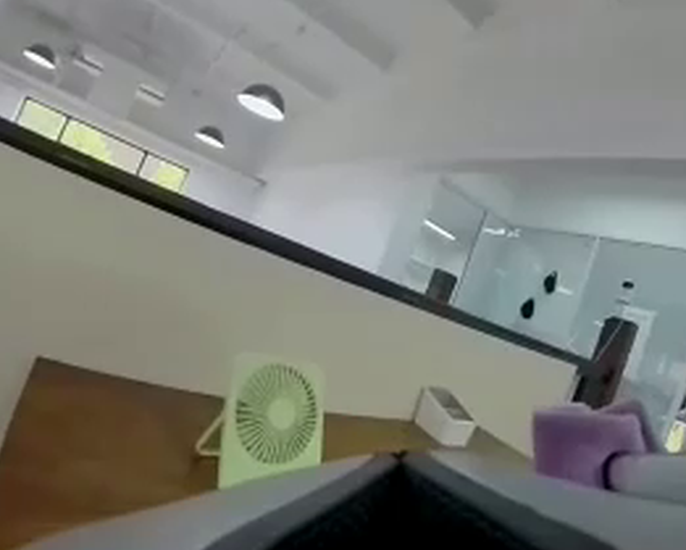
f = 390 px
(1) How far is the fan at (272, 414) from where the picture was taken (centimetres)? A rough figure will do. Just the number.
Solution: 45
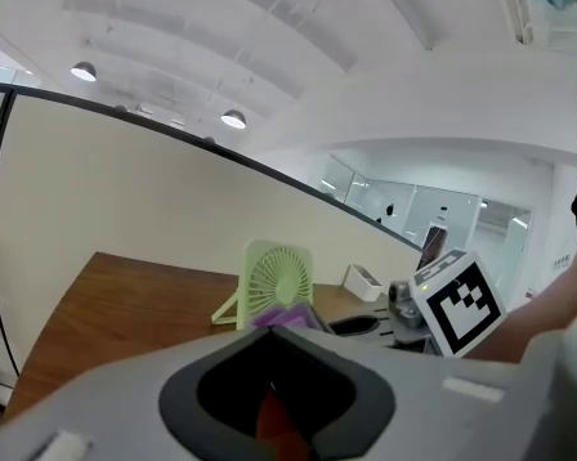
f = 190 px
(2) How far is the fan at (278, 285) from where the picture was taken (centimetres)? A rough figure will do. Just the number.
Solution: 24
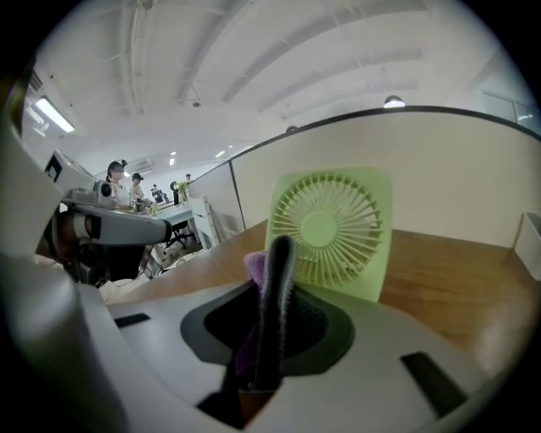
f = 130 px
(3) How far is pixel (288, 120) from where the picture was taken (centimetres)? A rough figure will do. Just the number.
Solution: 466
